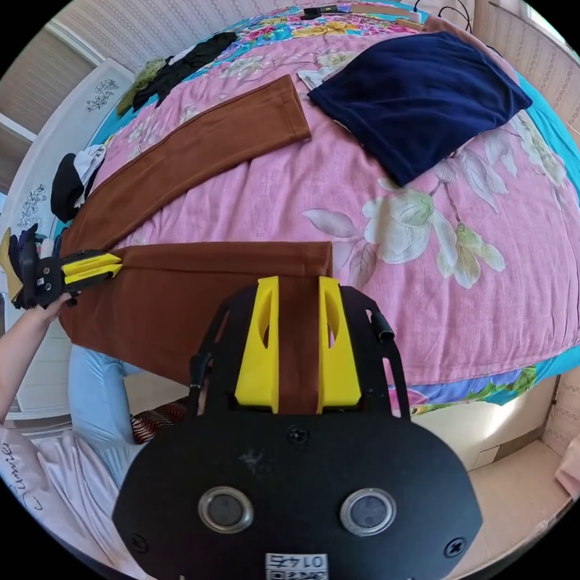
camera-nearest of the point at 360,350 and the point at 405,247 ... the point at 360,350
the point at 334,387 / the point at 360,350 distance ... 0.019 meters
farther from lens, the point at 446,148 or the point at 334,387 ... the point at 446,148
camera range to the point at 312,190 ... 0.214 meters
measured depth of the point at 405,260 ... 0.177 meters
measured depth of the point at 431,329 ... 0.168 meters
